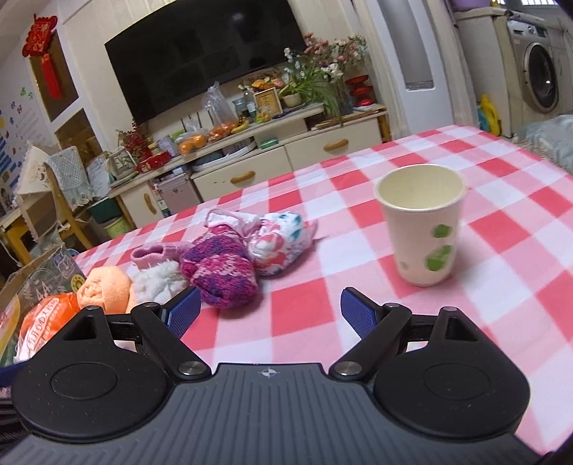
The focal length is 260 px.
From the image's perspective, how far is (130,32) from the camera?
3.806 feet

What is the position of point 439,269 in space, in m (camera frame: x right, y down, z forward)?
(0.125, 0.033, 0.167)

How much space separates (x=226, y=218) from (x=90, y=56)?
194.4 cm

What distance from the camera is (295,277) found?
10.04 inches

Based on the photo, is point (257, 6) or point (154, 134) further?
point (154, 134)

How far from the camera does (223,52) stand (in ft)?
4.194

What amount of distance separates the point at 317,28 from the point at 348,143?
29.43 inches

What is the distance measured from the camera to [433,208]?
136 millimetres

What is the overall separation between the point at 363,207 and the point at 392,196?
0.124m

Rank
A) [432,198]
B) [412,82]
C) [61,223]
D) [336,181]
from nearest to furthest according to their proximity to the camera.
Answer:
[432,198], [336,181], [412,82], [61,223]

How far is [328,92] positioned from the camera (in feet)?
4.071

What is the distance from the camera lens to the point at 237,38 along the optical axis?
1.235 metres

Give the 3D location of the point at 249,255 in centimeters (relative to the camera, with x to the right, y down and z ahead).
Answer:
(-2.1, 2.9, 25.4)

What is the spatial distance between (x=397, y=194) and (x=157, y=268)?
0.238 meters

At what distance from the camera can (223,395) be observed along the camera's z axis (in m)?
0.049

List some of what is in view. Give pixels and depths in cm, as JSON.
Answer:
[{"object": "purple-pink knit", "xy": [220, 273], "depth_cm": 23.0}, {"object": "paper cup", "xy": [423, 223], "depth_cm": 14.3}]

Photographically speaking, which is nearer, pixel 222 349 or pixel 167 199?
pixel 222 349

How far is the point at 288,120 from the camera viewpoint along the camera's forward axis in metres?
1.263
